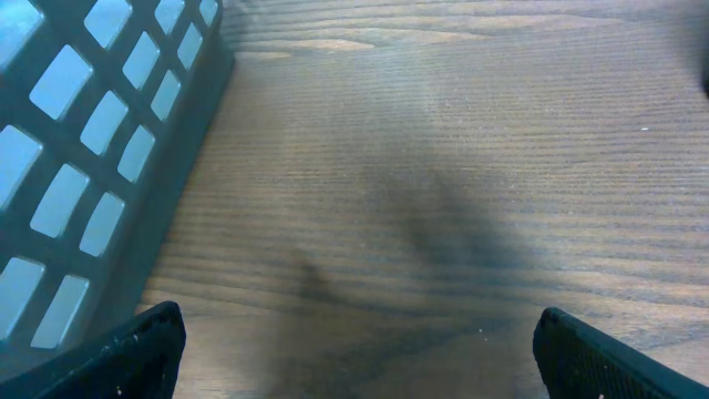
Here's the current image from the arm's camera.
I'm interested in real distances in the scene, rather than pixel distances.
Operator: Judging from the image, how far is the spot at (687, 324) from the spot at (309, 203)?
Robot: 0.178 metres
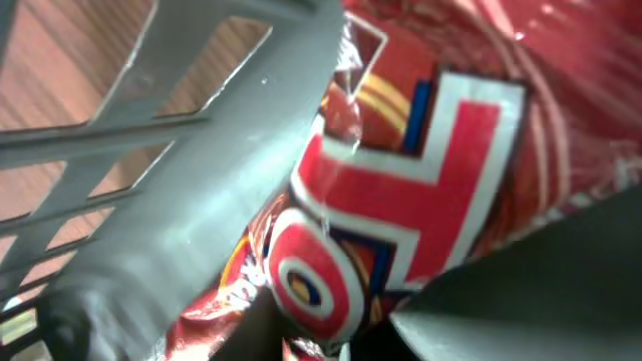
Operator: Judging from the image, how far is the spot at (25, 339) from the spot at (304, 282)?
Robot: 0.172 metres
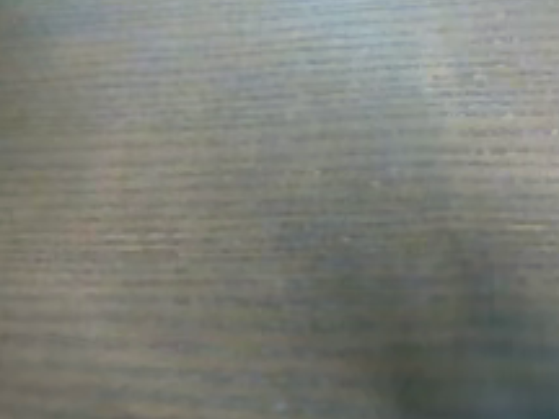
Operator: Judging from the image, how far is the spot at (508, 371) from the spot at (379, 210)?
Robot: 0.050 metres
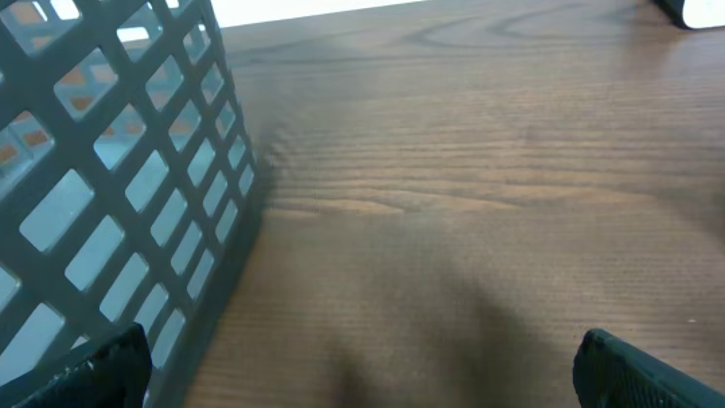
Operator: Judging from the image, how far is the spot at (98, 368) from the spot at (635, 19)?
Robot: 0.514 metres
